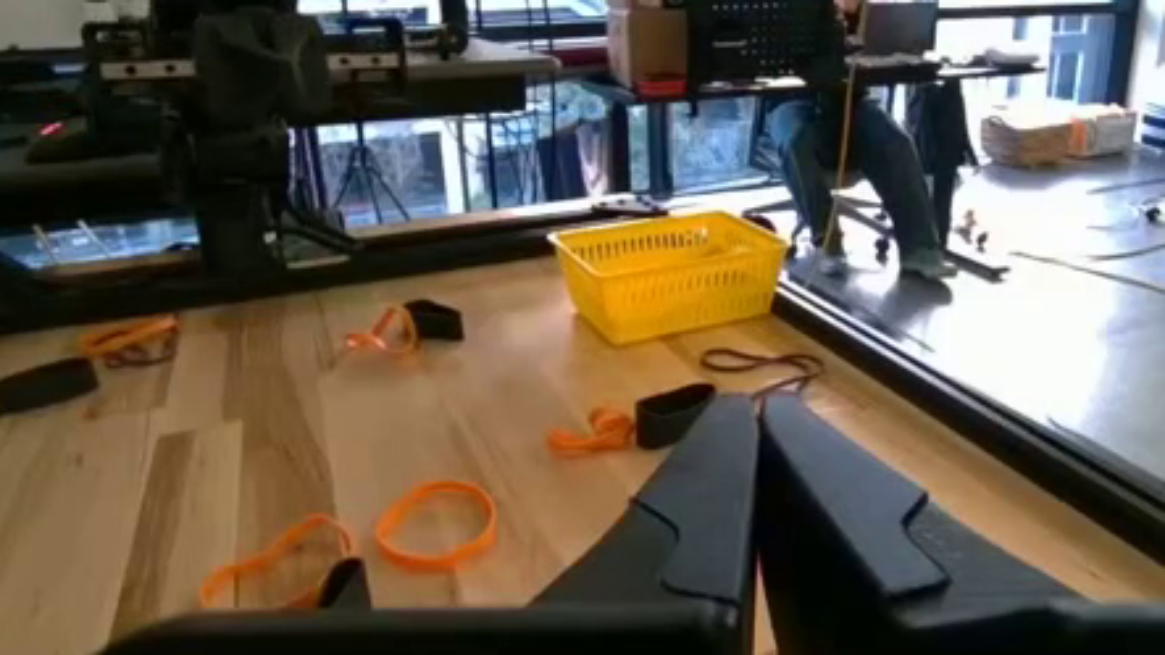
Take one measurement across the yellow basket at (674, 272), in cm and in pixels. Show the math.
Real span: about 15.3 cm
Opposite edges: (572, 291), (782, 259)
Apparent span = sqrt((782 - 572)^2 + (291 - 259)^2) = 212 px
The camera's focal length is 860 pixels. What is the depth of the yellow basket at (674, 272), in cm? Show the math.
Distance from the camera = focal length * real span / apparent span = 860 * 15.3 / 212 = 62.1 cm
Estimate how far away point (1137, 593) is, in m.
0.348
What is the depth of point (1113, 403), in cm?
222.8
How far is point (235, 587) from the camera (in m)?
0.360
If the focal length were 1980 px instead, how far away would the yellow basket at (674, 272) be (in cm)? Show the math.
Distance from the camera = focal length * real span / apparent span = 1980 * 15.3 / 212 = 142.9 cm
